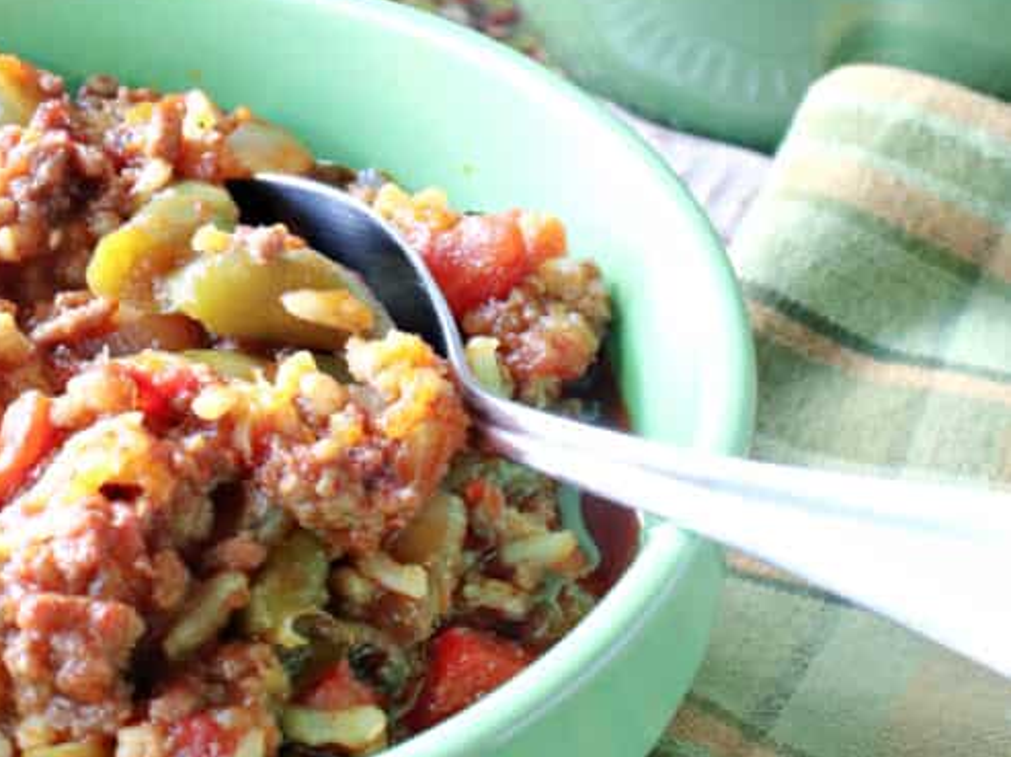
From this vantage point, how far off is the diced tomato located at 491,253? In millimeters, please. approximately 536 millimeters
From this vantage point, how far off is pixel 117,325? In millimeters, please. approximately 526 millimeters
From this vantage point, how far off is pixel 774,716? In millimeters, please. approximately 538 millimeters
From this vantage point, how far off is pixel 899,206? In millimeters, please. approximately 601 millimeters
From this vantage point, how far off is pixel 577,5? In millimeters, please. approximately 656 millimeters
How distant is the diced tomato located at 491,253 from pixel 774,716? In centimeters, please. approximately 8.1 centimeters
